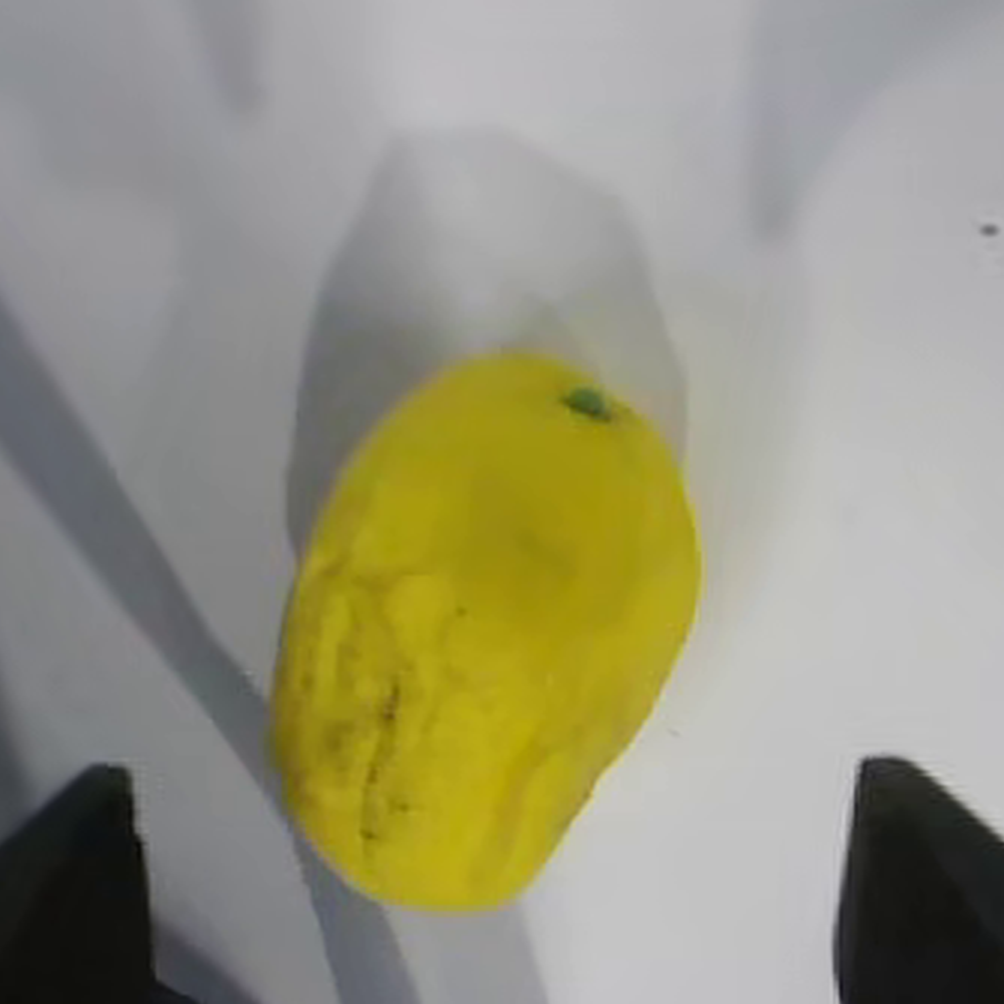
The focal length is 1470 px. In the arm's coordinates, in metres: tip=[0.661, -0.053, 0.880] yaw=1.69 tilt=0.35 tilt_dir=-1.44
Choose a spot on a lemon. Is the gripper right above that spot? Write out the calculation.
Lemon: at (487, 621)
Where the gripper would land: (624, 613)
Error right in the image ≈ -0.014 m
Error up in the image ≈ -0.001 m
Image right, in the arm's axes = (cos(yaw), sin(yaw)) = (cos(1.69), sin(1.69)) = (-0.119, 0.993)
Image up, in the arm's axes = (-sin(yaw), cos(yaw)) = (-0.993, -0.119)
Move = error right * image right + error up * image up = -0.014 * (-0.119, 0.993) + (-0.001) * (-0.993, -0.119) = (0.003, -0.014) m
New position = tip + move = (0.661, -0.053) + (0.003, -0.014) = (0.664, -0.067) m
Distance to move = sqrt(0.003^2 + (-0.014)^2) = 0.014 m
Lined up (within 0.02 m)? 0.014 < 0.02, so yes
